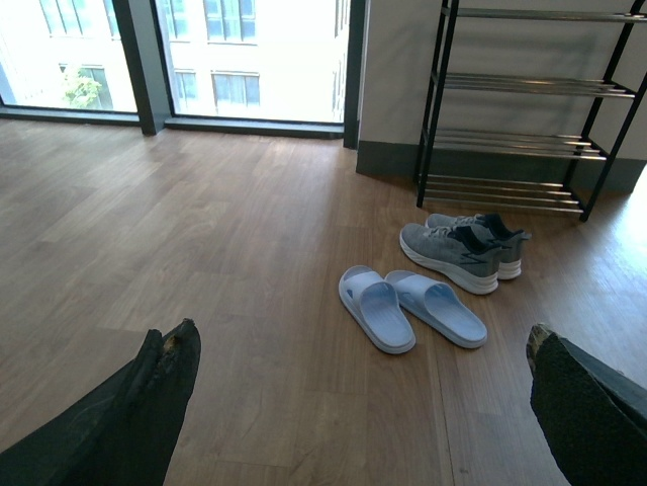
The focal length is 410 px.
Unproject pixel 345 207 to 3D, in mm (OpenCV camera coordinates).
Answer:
(64, -120, 1176)

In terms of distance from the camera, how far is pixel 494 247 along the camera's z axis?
33.12 inches

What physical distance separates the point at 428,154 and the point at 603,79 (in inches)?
19.82

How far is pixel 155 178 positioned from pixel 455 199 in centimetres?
95.5

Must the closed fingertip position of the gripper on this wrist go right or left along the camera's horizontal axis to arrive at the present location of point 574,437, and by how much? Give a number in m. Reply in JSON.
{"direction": "right", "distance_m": 0.043}

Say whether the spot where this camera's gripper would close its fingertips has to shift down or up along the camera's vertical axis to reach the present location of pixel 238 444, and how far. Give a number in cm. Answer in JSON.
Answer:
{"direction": "down", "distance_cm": 26.2}

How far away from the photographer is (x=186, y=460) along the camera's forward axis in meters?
0.554

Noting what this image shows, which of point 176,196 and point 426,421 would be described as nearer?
point 426,421

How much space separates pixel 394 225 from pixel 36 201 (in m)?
1.022

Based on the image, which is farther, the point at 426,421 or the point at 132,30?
the point at 132,30

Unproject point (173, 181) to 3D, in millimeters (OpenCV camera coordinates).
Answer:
(-479, -213, 1286)

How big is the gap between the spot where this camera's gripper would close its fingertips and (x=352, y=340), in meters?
0.657

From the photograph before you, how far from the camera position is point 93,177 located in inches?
51.00

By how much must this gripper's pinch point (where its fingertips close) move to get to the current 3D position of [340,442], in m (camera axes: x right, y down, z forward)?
(0.016, 0.262, 0.484)

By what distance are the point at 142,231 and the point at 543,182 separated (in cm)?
124.4

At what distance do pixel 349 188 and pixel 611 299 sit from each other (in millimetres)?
746

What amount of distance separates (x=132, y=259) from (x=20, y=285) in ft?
0.735

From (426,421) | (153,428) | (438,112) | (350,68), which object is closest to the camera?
(153,428)

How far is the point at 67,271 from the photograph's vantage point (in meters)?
0.888

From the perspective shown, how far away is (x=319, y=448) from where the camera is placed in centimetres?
58.0

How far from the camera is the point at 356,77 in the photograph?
1.420 m

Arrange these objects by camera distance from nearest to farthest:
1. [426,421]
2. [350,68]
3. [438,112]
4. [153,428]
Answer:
[153,428]
[426,421]
[438,112]
[350,68]

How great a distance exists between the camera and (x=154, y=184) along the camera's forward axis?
1.261 m

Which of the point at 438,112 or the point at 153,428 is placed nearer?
the point at 153,428

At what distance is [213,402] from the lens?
0.627 m

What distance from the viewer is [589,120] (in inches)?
46.14

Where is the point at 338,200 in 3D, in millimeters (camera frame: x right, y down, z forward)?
(44, -142, 1206)
